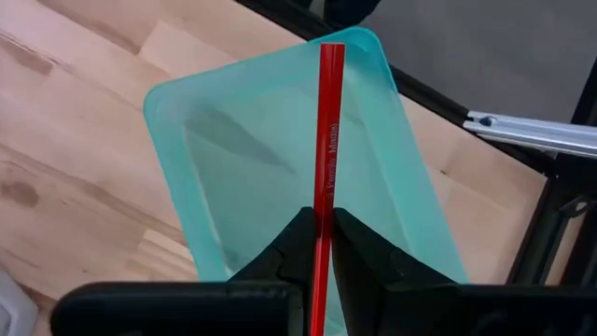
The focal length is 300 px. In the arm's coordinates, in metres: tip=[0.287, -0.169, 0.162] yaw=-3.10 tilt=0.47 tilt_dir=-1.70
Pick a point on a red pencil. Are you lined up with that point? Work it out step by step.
Red pencil: at (326, 140)
Where the gripper would land: (296, 211)
Gap right in the image ≈ -0.004 m
Gap up in the image ≈ 0.026 m
Image right, in the arm's axes = (cos(yaw), sin(yaw)) = (cos(-3.10), sin(-3.10)) = (-0.999, -0.042)
Image up, in the arm's axes = (-sin(yaw), cos(yaw)) = (0.042, -0.999)
Move = gap right × image right + gap up × image up = -0.004 × (-0.999, -0.042) + 0.026 × (0.042, -0.999) = (0.005, -0.026) m
Target = tip + move = (0.287, -0.169) + (0.005, -0.026) = (0.292, -0.195) m
Distance to move = √(0.005² + (-0.026)²) = 0.026 m
Lined up (within 0.02 m)? 0.026 ≥ 0.02, so no
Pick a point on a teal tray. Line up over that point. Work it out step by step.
Teal tray: at (270, 160)
Where the gripper would land: (296, 211)
Gap right in the image ≈ -0.025 m
Gap up in the image ≈ 0.049 m
Image right, in the arm's axes = (cos(yaw), sin(yaw)) = (cos(-3.10), sin(-3.10)) = (-0.999, -0.042)
Image up, in the arm's axes = (-sin(yaw), cos(yaw)) = (0.042, -0.999)
Move = gap right × image right + gap up × image up = -0.025 × (-0.999, -0.042) + 0.049 × (0.042, -0.999) = (0.027, -0.048) m
Target = tip + move = (0.287, -0.169) + (0.027, -0.048) = (0.314, -0.217) m
Distance to move = √(0.027² + (-0.048)²) = 0.055 m
Lined up to begin with (within 0.02 m)? 0.055 ≥ 0.02, so no
